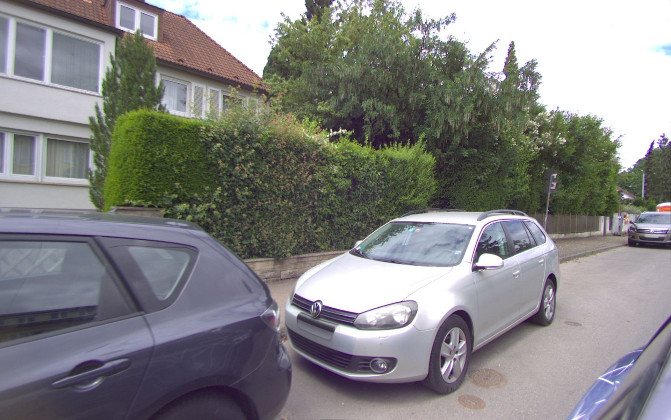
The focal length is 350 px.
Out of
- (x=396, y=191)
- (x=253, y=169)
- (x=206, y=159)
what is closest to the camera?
(x=206, y=159)

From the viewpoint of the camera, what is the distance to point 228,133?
5.48 m

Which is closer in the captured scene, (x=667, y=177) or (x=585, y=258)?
(x=585, y=258)

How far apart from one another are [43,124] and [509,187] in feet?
47.2

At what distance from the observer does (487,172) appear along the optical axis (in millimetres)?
10426

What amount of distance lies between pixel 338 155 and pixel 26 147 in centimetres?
986

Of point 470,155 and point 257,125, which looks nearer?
point 257,125

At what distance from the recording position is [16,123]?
9894mm

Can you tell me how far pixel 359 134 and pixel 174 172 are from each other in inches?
359

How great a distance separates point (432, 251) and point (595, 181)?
18499mm

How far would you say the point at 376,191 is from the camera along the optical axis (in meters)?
7.77

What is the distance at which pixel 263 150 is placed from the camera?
19.3 feet

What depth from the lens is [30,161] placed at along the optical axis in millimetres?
10383

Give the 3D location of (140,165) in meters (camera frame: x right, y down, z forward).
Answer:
(-2.60, -0.53, 4.73)

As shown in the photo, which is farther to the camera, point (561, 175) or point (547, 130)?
point (561, 175)

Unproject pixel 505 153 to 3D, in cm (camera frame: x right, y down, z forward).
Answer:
(571, -165, 1134)

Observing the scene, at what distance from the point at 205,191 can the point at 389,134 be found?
6.80 m

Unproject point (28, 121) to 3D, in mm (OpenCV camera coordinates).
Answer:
(-8759, -2341, 10051)

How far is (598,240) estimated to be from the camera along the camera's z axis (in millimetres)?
15889

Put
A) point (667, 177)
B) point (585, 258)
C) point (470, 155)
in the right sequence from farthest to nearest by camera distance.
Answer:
1. point (667, 177)
2. point (585, 258)
3. point (470, 155)

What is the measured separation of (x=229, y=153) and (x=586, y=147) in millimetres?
16369

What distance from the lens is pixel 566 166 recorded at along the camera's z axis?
15.7m

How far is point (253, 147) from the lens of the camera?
5777 millimetres
